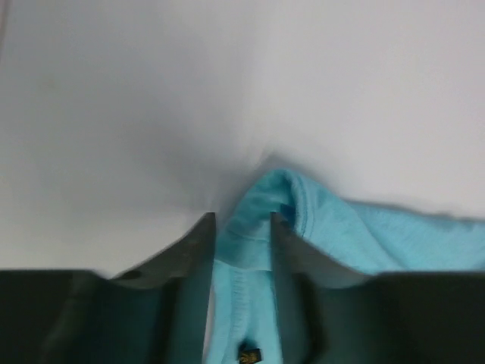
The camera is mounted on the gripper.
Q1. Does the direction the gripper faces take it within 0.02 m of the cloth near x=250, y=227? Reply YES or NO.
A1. YES

